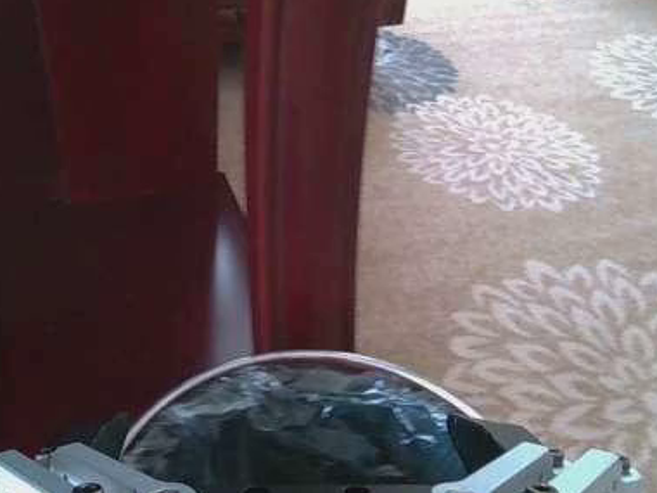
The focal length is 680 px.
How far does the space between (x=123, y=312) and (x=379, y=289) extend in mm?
308

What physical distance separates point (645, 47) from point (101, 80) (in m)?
1.192

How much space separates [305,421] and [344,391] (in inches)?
1.23

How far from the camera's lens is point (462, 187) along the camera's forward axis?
0.999 meters

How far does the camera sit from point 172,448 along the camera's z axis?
0.349 meters

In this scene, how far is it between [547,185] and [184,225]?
553 millimetres

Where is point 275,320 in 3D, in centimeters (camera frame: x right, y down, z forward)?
(-3.6, 5.0, 45.8)

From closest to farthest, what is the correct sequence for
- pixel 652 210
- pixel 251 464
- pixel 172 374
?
pixel 251 464 < pixel 172 374 < pixel 652 210

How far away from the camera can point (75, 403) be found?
56.8 cm

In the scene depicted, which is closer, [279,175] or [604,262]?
[279,175]

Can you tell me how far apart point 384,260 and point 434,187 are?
7.38 inches

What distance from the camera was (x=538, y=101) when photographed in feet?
4.038

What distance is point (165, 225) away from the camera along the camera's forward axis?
0.757 m

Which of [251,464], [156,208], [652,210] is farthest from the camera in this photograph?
[652,210]

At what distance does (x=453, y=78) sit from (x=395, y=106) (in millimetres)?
169

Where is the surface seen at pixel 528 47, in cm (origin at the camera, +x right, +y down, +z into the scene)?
(39.5, -39.7, 140.9)

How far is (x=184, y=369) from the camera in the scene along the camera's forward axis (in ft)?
2.001

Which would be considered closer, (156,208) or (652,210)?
(156,208)

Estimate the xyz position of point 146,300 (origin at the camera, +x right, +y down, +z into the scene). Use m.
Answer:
(-0.184, 0.054, 0.668)

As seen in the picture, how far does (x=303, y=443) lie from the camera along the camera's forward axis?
1.330ft

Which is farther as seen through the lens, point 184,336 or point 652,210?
point 652,210

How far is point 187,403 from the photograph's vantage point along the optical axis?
13.84 inches

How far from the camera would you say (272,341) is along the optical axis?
0.465 meters
